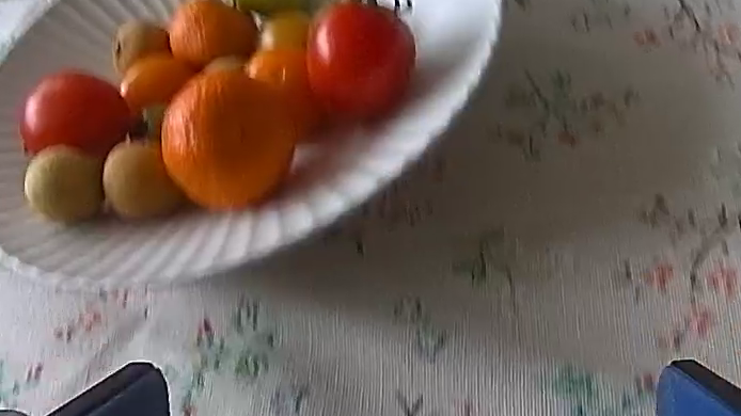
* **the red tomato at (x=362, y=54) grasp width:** 3.3 centimetres
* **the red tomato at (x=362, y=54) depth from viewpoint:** 23.8 centimetres
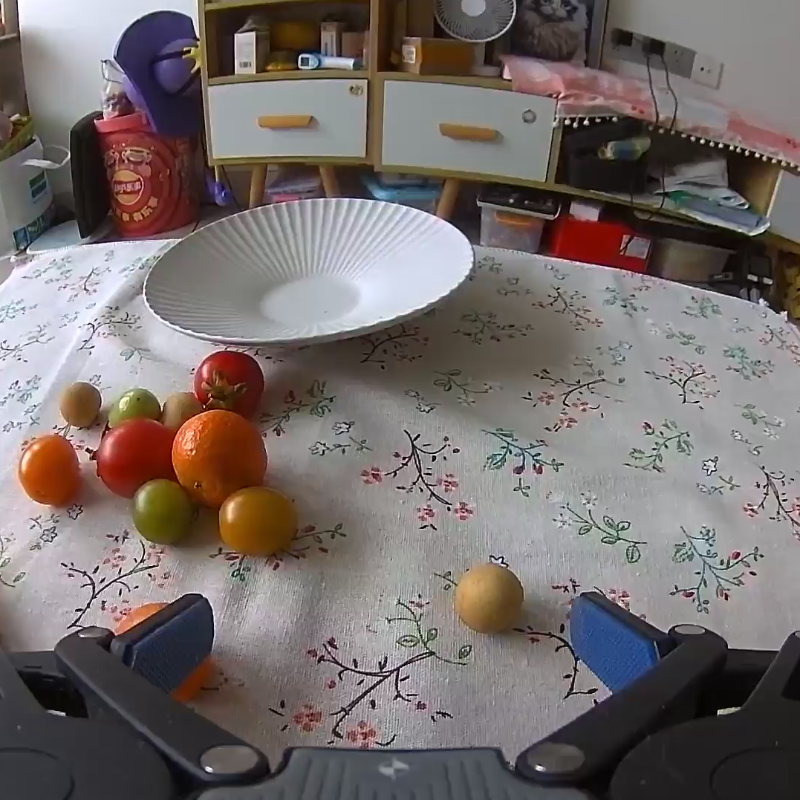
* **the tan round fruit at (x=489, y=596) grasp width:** 2.5 centimetres
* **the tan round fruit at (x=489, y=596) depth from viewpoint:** 19.4 centimetres
